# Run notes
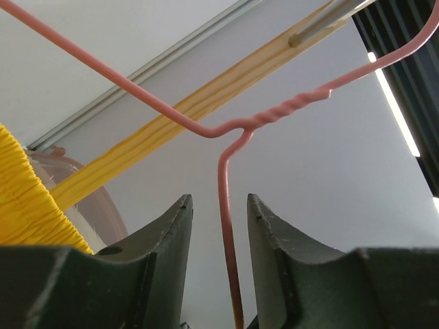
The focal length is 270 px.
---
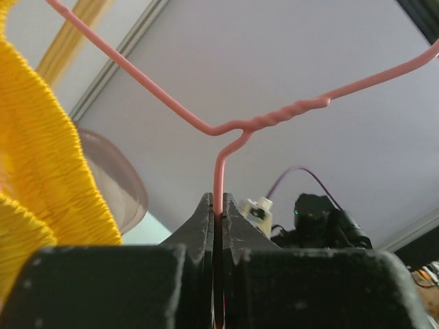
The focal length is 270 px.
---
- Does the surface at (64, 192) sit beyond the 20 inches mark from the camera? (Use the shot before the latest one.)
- no
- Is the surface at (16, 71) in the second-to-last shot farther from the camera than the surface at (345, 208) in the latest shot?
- no
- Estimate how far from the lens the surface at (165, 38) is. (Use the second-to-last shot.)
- 24.9 inches
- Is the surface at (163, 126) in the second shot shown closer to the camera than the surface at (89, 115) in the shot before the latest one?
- no
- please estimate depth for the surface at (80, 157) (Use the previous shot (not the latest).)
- 30.4 inches
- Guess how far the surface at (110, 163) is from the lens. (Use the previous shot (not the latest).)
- 9.9 inches
